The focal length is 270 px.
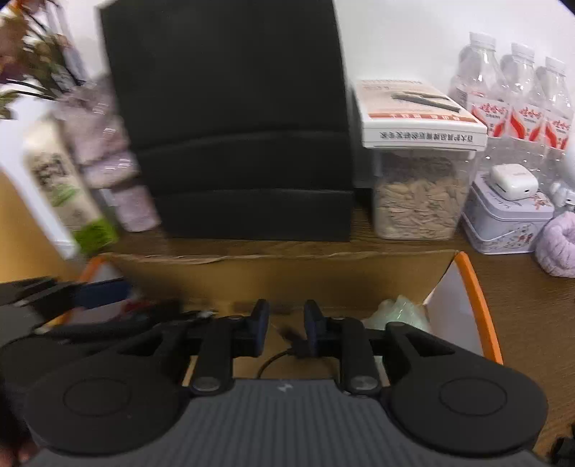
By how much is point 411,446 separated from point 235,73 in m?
0.251

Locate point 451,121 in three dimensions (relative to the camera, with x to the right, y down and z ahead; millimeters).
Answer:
(116, -84, 151)

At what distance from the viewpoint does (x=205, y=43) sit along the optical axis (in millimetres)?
178

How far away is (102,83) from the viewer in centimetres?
21.5

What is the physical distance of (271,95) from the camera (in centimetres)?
20.3

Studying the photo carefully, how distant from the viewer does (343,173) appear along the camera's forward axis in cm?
24.0

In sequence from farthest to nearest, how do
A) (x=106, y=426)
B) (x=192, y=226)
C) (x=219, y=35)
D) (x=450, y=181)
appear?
(x=192, y=226)
(x=450, y=181)
(x=219, y=35)
(x=106, y=426)

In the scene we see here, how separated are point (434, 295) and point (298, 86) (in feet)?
0.663

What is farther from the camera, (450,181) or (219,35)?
(450,181)

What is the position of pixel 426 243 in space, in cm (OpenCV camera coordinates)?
(15.2, 0.3, 26.4)

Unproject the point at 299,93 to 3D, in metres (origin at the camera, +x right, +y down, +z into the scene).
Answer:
(0.010, -0.120, 0.196)

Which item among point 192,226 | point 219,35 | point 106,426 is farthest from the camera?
point 192,226

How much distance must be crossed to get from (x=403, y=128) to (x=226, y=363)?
0.572 ft

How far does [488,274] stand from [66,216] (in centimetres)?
55.0

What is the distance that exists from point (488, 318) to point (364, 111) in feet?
0.538

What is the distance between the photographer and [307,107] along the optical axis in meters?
0.204

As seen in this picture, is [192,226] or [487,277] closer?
[487,277]

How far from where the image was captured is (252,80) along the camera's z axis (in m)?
0.197

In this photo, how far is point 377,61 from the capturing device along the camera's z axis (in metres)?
0.247

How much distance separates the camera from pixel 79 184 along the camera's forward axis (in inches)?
11.45

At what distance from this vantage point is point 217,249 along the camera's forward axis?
32.1 centimetres

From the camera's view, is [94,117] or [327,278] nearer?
[327,278]

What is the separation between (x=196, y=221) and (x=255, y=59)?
208 millimetres
